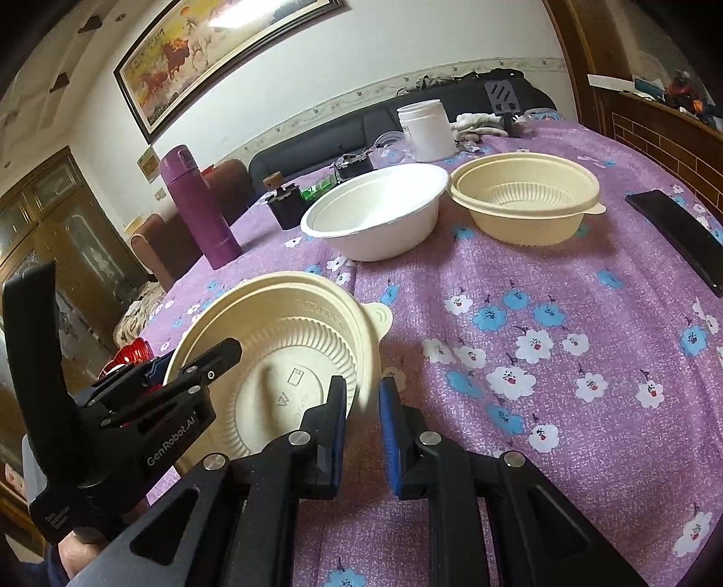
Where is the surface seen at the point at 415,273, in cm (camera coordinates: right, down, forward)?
(4.7, -3.1, 22.0)

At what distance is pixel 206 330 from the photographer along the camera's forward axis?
176 mm

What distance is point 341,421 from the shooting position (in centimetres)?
9.1

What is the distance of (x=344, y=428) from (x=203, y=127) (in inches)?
91.79

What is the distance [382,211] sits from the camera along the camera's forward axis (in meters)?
0.311

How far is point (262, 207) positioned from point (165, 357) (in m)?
0.559

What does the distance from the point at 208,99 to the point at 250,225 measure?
177.1cm

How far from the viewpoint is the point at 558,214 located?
0.144 metres

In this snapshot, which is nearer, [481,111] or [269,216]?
[269,216]

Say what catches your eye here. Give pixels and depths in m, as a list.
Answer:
- cream ribbed bowl (289, 325): 0.188 m
- white bowl (375, 212): 0.313 m
- purple flask (199, 208): 0.378 m

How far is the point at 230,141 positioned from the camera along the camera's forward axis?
1.600m

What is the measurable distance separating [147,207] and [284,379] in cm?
309.4

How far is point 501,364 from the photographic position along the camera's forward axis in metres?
0.143

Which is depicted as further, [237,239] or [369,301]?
[237,239]

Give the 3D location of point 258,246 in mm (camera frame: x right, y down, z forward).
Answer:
(-167, -111, 441)

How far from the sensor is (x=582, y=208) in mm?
138

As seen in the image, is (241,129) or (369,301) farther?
(241,129)

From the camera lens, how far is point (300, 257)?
0.336 m
